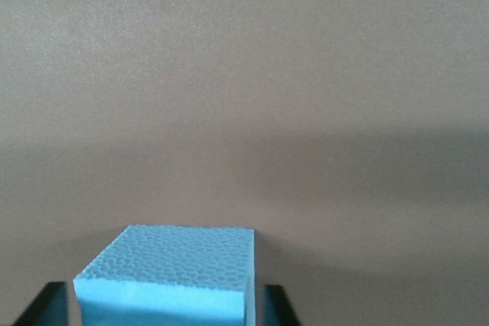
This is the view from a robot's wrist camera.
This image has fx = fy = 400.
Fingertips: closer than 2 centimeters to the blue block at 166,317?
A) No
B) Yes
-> A
